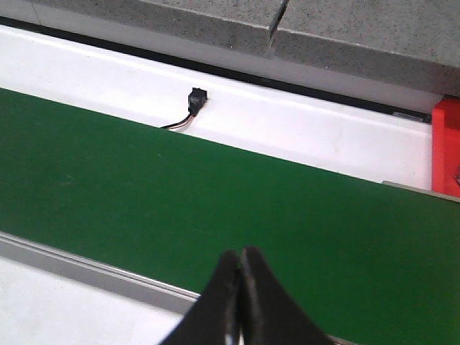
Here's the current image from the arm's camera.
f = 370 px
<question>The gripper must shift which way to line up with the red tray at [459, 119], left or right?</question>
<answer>right</answer>
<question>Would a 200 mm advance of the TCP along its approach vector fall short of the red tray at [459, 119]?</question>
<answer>yes</answer>
